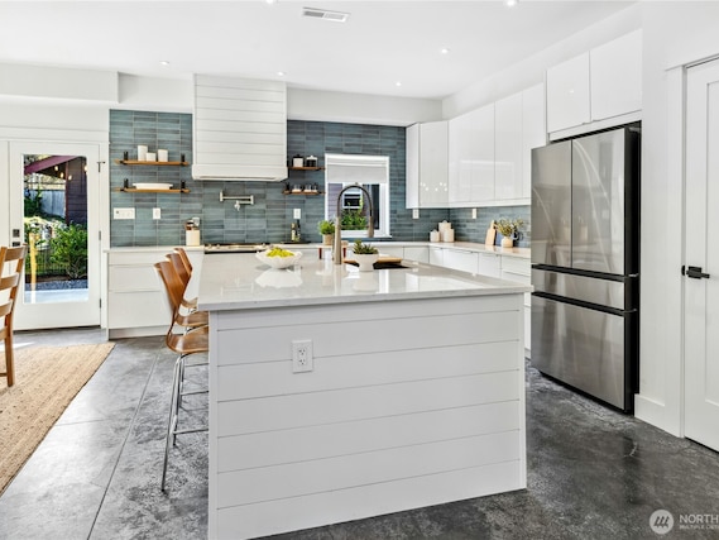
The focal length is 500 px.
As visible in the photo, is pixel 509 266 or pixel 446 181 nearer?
pixel 509 266

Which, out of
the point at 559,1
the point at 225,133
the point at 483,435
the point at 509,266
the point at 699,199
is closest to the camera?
the point at 483,435

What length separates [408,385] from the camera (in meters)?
2.08

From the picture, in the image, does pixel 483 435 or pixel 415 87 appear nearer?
pixel 483 435

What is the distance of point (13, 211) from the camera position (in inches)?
211

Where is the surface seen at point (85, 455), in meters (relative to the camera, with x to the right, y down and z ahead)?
(-1.41, 0.96, 2.60)

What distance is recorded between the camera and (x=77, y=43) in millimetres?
4306

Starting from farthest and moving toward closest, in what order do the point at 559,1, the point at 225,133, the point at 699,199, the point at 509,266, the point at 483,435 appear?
the point at 225,133 → the point at 509,266 → the point at 559,1 → the point at 699,199 → the point at 483,435

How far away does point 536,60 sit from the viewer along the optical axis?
15.1ft

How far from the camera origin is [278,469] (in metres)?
1.93

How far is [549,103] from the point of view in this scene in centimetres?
398

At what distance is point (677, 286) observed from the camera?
278cm

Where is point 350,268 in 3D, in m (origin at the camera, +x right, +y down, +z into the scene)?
(-0.05, -0.01, 2.97)

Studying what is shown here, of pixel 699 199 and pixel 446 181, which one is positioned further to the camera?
pixel 446 181

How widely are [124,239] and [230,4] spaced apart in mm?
3080

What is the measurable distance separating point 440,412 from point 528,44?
3.55m

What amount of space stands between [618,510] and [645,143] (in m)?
2.06

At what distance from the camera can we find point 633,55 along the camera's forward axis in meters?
3.17

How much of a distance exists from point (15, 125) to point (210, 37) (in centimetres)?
265

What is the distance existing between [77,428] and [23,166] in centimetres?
368

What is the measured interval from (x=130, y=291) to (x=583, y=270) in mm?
4226

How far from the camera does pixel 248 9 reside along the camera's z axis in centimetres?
364

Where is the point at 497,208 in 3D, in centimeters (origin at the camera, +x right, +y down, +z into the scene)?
(153, -69, 560)
